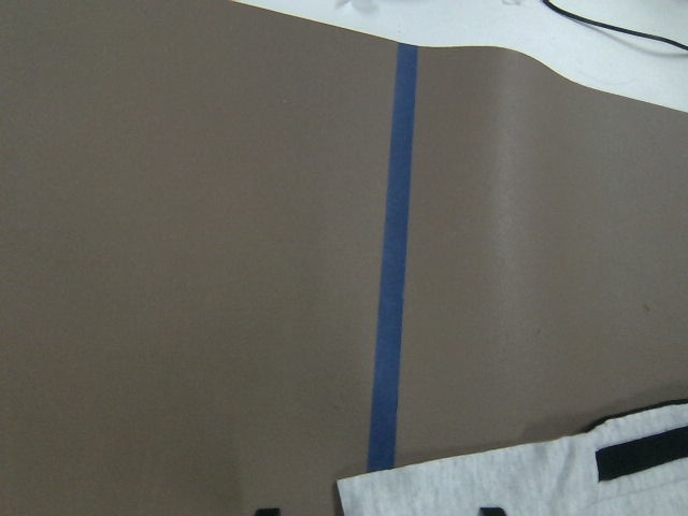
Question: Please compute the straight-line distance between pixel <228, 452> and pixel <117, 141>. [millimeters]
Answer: about 127 millimeters

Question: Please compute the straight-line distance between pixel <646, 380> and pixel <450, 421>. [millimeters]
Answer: about 94 millimeters

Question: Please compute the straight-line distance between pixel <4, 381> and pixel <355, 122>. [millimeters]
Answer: about 167 millimeters

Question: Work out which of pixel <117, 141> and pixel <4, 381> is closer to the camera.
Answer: pixel <4, 381>

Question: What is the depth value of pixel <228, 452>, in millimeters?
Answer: about 172 millimeters

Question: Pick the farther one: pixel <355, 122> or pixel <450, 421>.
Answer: pixel <355, 122>

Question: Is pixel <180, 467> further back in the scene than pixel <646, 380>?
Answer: no

